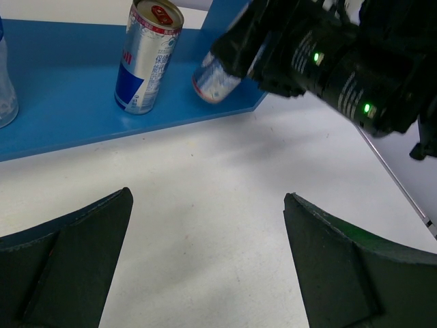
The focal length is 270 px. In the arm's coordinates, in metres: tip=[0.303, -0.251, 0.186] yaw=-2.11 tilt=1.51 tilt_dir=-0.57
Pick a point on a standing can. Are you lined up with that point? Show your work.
Standing can: at (146, 57)
Spot straight below the gripper: (139, 269)
Error right in the image ≈ -0.050 m (measured in the arm's xy plane; from this camera angle, the point appears right of the landing spot)
Error up in the image ≈ 0.180 m
Image right, in the arm's axes = (cos(yaw), sin(yaw)) = (cos(-2.11), sin(-2.11)) = (-0.513, -0.858)
Image up, in the arm's axes = (-sin(yaw), cos(yaw)) = (0.858, -0.513)
Move = error right · image right + error up · image up = -0.050 · (-0.513, -0.858) + 0.180 · (0.858, -0.513) = (0.180, -0.049) m
Goal = tip + move = (0.303, -0.251) + (0.180, -0.049) = (0.483, -0.300) m
Distance to move = √(0.180² + (-0.049)²) = 0.187 m
Lined up (within 0.02 m)? 0.187 ≥ 0.02, so no
